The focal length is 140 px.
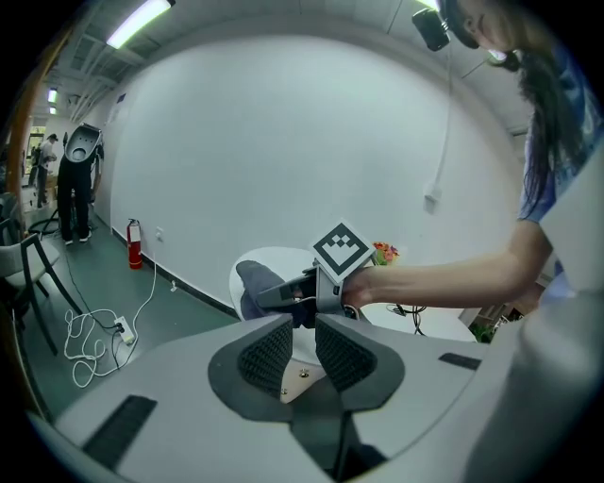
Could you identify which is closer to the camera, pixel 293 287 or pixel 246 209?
pixel 293 287

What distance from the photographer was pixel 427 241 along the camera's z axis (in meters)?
0.739

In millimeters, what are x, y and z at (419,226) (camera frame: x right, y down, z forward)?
(695, -105, 723)

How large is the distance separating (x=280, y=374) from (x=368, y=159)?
2.878 feet

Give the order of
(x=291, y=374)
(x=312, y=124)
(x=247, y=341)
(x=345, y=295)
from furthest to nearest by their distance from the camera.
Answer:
(x=312, y=124), (x=291, y=374), (x=345, y=295), (x=247, y=341)

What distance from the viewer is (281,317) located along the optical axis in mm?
98

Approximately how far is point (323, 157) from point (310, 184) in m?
0.164

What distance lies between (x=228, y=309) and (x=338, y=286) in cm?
117.1

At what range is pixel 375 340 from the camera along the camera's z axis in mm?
65

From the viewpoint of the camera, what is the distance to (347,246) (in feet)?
0.578

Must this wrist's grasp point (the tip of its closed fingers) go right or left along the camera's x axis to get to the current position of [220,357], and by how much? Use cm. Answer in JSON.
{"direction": "left", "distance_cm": 4.6}

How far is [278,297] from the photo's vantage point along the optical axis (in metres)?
0.202

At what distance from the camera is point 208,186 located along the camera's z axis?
0.767 meters

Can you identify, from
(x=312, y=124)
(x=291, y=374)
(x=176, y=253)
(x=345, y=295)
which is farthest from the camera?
(x=176, y=253)

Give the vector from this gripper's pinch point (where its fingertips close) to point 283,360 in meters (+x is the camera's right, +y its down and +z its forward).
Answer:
(-0.024, 0.035, -0.020)

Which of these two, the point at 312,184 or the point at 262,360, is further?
the point at 312,184

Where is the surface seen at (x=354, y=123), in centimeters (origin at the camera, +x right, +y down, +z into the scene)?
(27.1, -66.0, 61.4)

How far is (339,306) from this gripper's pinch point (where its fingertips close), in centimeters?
7.0

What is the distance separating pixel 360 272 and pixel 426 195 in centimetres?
85.9

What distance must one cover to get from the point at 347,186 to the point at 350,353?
769 millimetres

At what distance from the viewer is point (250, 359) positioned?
0.197 ft

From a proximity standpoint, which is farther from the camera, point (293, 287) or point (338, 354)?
point (293, 287)

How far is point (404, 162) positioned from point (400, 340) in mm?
927

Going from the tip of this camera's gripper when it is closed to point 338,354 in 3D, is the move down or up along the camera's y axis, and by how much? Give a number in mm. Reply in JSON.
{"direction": "down", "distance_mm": 18}

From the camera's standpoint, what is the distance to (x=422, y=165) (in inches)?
24.85

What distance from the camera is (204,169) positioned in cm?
74.0

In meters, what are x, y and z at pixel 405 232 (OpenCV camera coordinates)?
(0.597, -0.069, 0.741)
